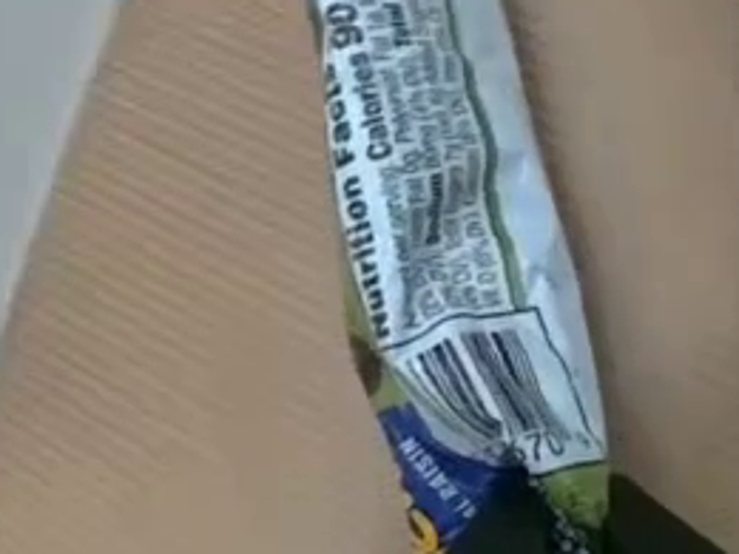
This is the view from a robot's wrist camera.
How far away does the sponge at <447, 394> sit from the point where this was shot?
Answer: I don't see any sponge in this image.
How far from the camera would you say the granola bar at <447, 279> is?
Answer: I'd say 102 mm.
